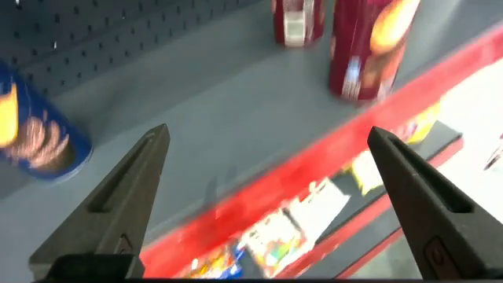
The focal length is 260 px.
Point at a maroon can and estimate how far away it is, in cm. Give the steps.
Position in the image: (297, 14)
Opposite edges: (273, 23), (323, 23)
Span in pixels = 323 − 273 = 50 px
Real span ≈ 6.1 cm
Distance from the camera = focal length × real span / span in pixels = 260 × 6.1 / 50 = 31.7 cm
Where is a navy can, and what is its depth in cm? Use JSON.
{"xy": [44, 146], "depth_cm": 24.7}
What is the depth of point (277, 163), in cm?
23.7
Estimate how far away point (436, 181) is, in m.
0.092
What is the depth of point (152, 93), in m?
0.342
